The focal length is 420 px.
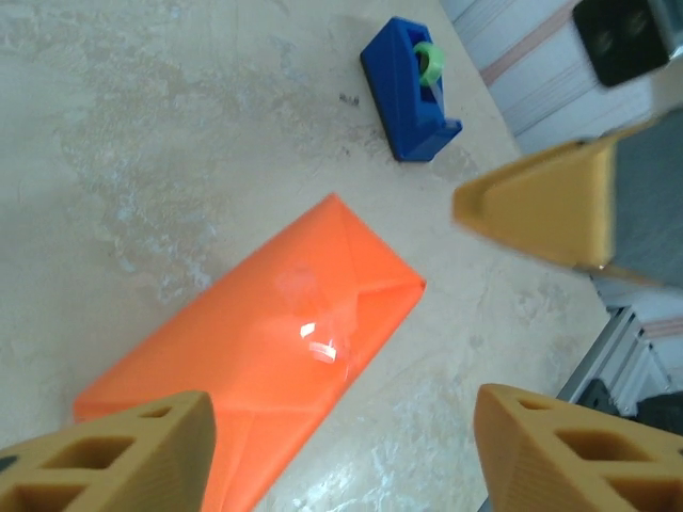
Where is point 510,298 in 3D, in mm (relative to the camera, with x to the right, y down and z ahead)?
(220, 57, 525)

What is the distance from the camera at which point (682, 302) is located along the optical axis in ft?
2.151

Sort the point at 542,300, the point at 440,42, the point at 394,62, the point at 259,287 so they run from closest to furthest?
the point at 259,287
the point at 394,62
the point at 542,300
the point at 440,42

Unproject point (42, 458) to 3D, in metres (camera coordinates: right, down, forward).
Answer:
(-0.046, 0.032, 0.065)

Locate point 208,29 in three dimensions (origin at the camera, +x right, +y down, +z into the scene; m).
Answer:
(-0.125, -0.217, 0.400)

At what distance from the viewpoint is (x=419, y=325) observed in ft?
1.390

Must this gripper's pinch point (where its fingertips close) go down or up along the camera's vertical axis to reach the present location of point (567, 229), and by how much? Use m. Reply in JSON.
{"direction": "up", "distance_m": 0.041}

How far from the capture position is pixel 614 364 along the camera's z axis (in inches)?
24.06

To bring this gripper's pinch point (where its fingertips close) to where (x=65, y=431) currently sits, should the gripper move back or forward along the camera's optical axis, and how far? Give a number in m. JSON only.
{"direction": "back", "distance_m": 0.021}

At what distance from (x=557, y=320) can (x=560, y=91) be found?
0.377 m

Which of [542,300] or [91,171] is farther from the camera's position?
[542,300]

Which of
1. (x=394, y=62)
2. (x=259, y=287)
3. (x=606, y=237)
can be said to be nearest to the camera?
(x=606, y=237)

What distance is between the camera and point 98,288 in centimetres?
27.6

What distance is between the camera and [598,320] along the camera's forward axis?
0.632 meters

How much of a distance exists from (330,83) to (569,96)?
437 mm

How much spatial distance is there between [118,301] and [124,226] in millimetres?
55

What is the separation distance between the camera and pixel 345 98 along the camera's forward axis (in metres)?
0.476

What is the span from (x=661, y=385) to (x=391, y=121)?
628 millimetres

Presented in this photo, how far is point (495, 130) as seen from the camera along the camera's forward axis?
0.647 metres

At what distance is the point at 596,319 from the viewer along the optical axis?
2.065 feet

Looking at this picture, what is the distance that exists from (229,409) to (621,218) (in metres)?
0.141

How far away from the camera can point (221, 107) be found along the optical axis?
1.239 ft

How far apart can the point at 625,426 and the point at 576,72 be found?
73.7 cm

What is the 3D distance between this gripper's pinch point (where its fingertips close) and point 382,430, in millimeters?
293

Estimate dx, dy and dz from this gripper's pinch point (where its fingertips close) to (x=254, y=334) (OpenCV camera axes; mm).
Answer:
(-33, -3, 67)

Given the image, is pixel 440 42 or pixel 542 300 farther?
pixel 440 42

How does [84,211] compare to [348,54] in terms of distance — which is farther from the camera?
[348,54]
